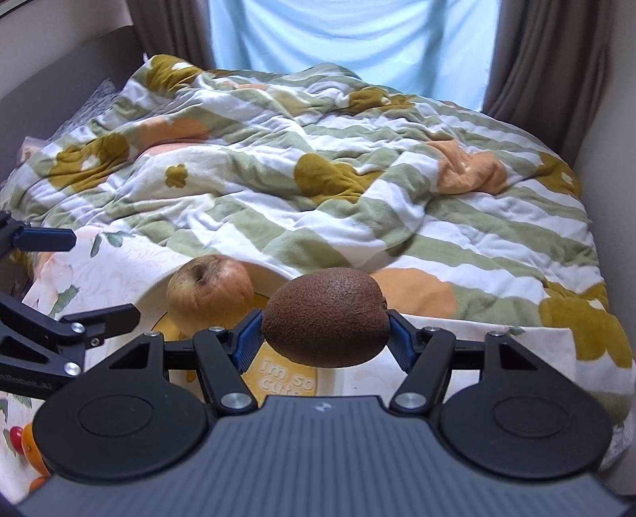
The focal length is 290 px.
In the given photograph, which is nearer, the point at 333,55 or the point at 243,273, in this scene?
the point at 243,273

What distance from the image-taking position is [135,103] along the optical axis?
0.823 m

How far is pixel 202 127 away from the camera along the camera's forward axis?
29.45 inches

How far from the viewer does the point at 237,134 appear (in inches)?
29.85

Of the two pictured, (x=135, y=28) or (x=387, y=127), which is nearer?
(x=387, y=127)

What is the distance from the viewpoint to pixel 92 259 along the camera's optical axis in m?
0.299

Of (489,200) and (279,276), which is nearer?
(279,276)

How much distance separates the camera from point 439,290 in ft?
1.392

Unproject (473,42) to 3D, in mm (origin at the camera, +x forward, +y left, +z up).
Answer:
(899, -632, 841)

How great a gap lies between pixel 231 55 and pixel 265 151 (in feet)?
3.343

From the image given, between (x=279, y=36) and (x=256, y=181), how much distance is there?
976 millimetres

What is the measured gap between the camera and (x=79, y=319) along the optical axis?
108 millimetres

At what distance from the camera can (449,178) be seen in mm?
621

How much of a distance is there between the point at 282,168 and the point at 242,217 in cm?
13.9

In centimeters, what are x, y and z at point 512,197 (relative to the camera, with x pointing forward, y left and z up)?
(60.6, -46.2, 11.3)

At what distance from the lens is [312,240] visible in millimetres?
461

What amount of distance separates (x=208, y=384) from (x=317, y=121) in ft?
2.908
